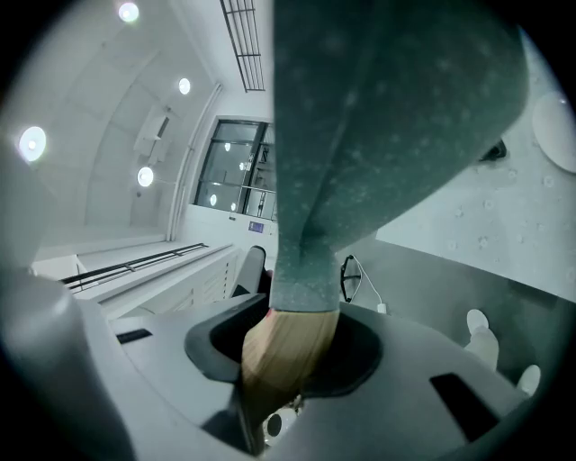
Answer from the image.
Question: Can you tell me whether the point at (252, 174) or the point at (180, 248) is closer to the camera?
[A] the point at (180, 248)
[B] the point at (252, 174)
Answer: [A] the point at (180, 248)

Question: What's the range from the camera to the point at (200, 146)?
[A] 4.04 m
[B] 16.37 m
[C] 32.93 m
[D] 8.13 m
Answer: [A] 4.04 m

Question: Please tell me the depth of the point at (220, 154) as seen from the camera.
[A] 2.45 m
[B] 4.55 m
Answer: [B] 4.55 m

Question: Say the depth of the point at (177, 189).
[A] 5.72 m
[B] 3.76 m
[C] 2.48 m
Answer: [B] 3.76 m

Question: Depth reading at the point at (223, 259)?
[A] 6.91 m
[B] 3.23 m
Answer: [B] 3.23 m

